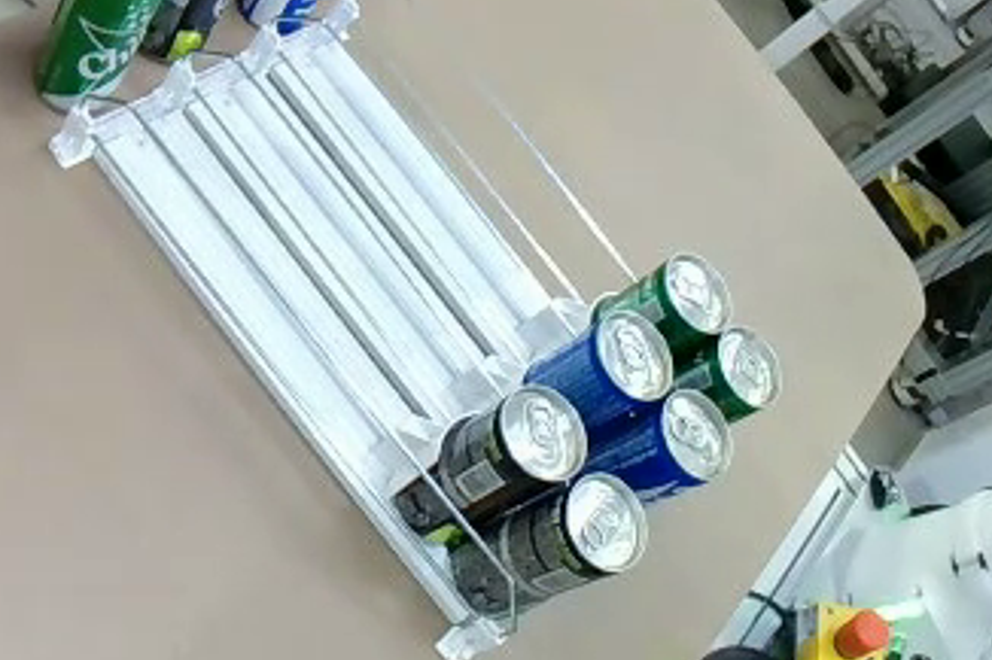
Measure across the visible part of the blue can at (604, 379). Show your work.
Actual size ≈ 6.0 cm
Edges: (572, 402), (662, 339)
Size in pixels = sqrt((662 - 572)^2 + (402 - 339)^2) = 110 px
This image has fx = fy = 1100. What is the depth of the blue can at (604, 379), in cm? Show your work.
Distance = focal length * actual size / size in pixels = 1100 * 6.0 / 110 = 60.0 cm
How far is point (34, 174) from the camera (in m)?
0.583
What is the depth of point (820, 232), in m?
0.988
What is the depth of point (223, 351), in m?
0.609
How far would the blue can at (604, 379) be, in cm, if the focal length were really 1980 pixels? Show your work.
Distance = focal length * actual size / size in pixels = 1980 * 6.0 / 110 = 108.0 cm
